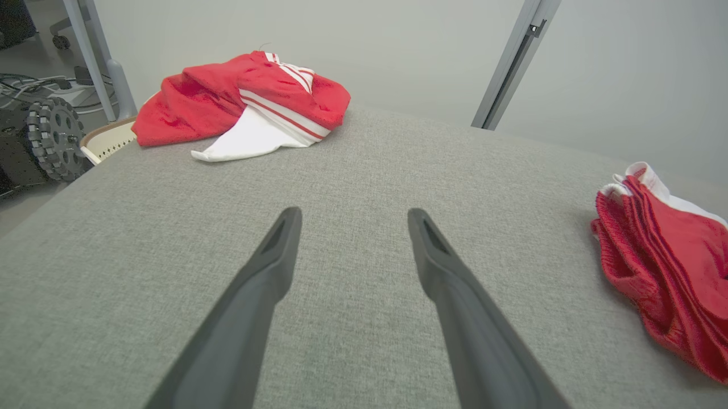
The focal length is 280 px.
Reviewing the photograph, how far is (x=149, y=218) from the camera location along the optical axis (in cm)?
20.1

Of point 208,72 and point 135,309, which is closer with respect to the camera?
point 135,309

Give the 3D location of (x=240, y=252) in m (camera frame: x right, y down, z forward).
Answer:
(-0.083, 0.038, 0.187)

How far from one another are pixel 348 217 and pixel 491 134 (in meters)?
0.283

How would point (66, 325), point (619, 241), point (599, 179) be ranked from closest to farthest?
1. point (66, 325)
2. point (619, 241)
3. point (599, 179)

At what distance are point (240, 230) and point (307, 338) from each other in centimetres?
9.1

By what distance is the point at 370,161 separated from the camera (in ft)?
0.933

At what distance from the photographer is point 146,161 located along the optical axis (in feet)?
0.839

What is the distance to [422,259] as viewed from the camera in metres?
0.084

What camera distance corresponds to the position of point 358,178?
0.260 metres

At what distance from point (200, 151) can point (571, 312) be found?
13.27 inches

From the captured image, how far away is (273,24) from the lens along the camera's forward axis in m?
0.616

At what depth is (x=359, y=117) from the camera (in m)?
0.368

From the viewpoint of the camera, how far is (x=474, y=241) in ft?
0.715

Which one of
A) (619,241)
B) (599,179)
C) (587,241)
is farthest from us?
(599,179)

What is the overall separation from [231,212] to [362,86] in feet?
1.814

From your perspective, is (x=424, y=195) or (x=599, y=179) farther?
(x=599, y=179)

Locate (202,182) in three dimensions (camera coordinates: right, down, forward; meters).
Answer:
(-0.138, -0.012, 0.235)

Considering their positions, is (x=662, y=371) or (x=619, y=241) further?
(x=619, y=241)

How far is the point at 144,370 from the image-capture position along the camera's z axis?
0.134m

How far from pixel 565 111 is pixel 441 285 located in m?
0.770

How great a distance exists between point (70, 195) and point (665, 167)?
113.2 centimetres

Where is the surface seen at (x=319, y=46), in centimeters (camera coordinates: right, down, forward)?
(-10.3, -34.5, 63.3)
